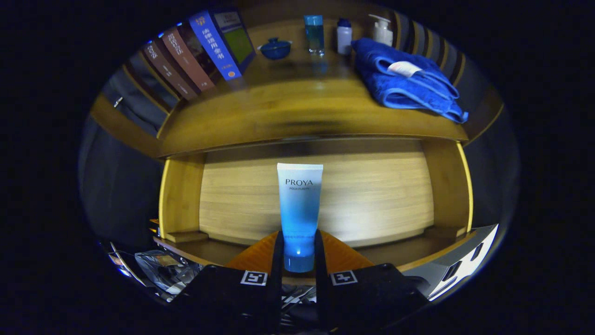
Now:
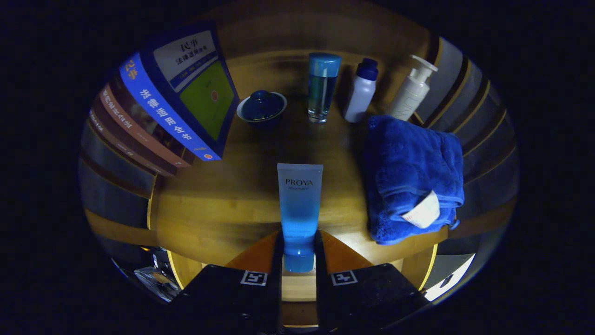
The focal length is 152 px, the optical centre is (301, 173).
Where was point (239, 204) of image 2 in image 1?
[253, 93]
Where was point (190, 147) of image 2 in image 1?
[220, 66]
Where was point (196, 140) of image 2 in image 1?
[227, 58]
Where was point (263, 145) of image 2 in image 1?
[276, 67]
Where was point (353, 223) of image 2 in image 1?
[353, 97]
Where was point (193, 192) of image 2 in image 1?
[213, 99]
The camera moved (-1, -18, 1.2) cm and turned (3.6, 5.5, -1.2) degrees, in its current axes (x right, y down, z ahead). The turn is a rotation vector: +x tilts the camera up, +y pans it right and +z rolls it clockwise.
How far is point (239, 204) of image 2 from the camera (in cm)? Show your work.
In image 1: (253, 93)
Lens distortion: too large to triangulate
Depth by eye ≈ 18.8 cm
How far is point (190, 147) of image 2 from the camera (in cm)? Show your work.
In image 1: (220, 66)
Lens distortion: too large to triangulate
Depth by eye ≈ 17.0 cm
